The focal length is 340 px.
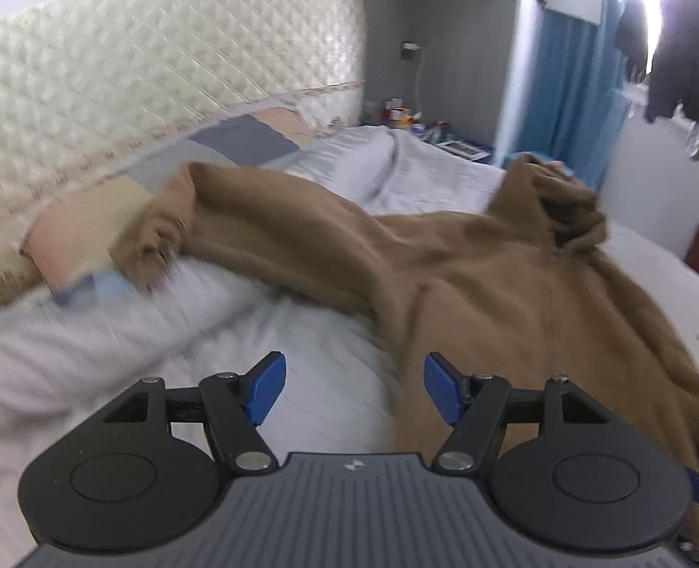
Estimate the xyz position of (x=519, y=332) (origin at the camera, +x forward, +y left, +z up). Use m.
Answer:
(0.405, -0.219, -0.062)

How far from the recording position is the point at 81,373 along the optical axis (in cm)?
27.6

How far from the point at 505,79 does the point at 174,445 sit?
1.66m

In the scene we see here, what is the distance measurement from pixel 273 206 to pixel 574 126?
2180 millimetres

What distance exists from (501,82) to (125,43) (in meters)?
1.43

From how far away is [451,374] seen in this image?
0.372 ft

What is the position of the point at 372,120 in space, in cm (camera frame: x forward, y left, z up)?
(138.5, -9.8, 70.9)

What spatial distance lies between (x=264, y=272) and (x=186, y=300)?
0.11m

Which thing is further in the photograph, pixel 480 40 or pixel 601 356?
pixel 480 40

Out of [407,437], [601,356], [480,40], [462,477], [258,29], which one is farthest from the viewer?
[480,40]

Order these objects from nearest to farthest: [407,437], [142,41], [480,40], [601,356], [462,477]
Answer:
[462,477] < [407,437] < [601,356] < [142,41] < [480,40]

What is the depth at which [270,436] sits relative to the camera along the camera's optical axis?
0.30 metres

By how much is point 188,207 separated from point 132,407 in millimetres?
380

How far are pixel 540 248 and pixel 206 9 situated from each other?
88.2cm

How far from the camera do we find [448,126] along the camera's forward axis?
143.3 centimetres

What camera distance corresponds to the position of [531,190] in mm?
570

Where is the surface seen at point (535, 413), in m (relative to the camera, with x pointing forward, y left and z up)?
(0.085, -0.054, -0.038)

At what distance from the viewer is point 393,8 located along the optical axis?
1.14 m

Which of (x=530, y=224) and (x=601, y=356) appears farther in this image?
(x=530, y=224)

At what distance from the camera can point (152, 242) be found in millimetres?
337

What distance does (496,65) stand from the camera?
3.950 feet

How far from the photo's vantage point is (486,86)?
4.209ft

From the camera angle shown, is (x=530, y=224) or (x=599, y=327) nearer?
(x=599, y=327)
